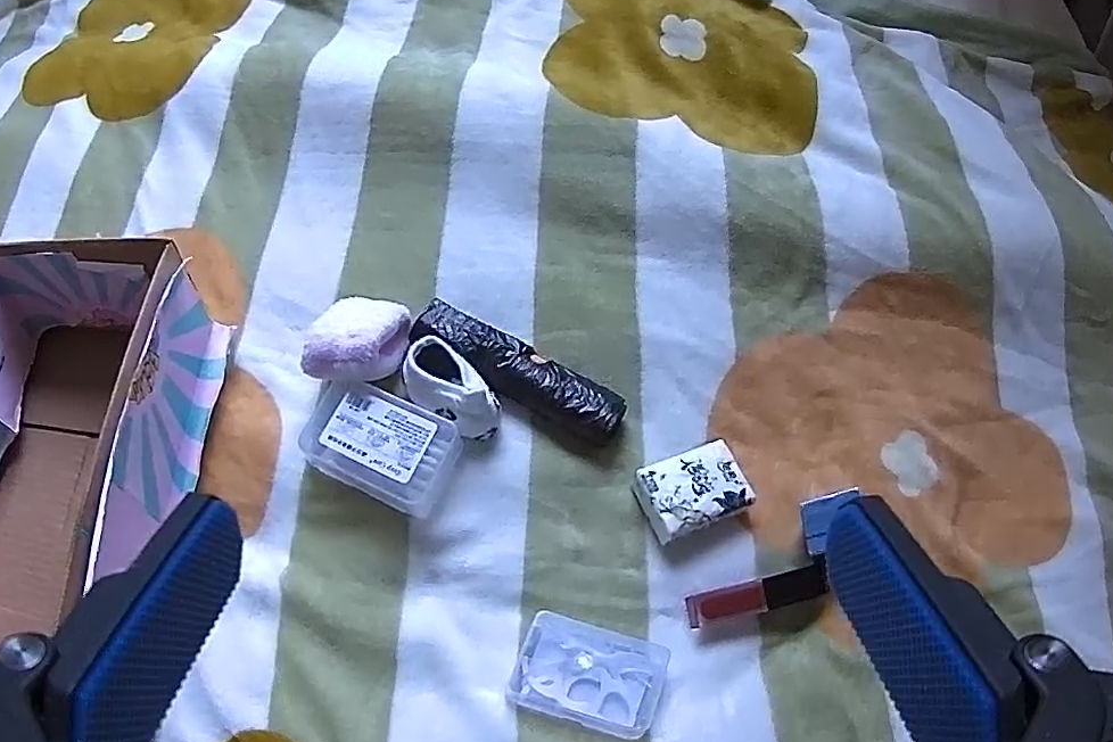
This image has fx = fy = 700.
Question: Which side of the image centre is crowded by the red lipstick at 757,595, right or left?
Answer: right

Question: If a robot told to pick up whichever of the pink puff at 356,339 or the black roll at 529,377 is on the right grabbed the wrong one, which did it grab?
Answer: the pink puff

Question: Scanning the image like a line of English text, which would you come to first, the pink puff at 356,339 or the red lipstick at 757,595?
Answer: the pink puff

